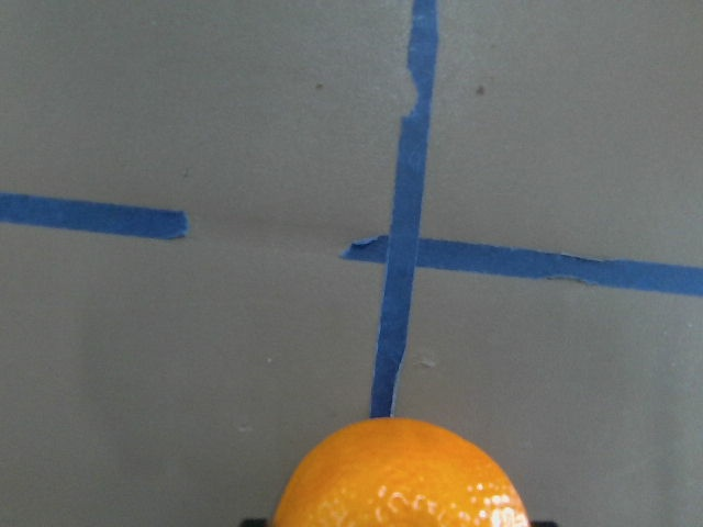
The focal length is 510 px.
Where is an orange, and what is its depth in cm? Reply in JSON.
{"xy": [393, 471], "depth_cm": 13.3}
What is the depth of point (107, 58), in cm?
16.9
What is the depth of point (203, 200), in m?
0.169
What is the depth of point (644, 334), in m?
0.174
